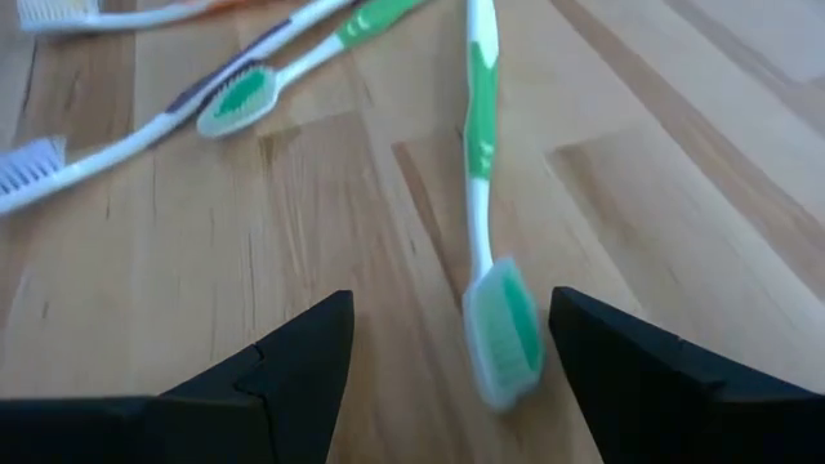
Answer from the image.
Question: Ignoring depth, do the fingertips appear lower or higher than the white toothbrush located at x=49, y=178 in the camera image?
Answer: The fingertips are lower in the camera image.

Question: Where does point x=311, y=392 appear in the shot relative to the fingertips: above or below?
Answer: Point x=311, y=392 appears below the fingertips in the shot.

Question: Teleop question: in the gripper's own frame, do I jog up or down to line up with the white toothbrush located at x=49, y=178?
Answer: The gripper should go up.

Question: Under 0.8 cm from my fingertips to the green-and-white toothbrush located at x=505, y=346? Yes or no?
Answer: no

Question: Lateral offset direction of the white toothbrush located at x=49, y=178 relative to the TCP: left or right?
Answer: Left for the white toothbrush located at x=49, y=178.

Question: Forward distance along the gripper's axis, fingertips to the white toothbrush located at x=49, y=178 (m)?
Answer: Roughly 0.026 m.

